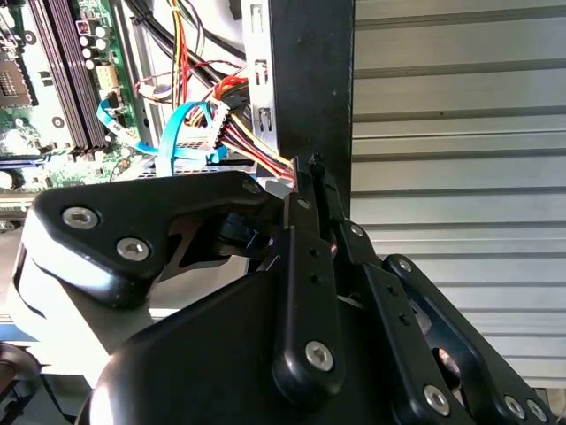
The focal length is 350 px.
depth of pixel (254, 17) ... 5.9 in
pixel (49, 261) depth estimate ... 2.8 in
pixel (429, 15) to pixel (41, 258) straight line ... 12.9 in
d(pixel (386, 53), pixel (254, 17)) ... 7.6 in
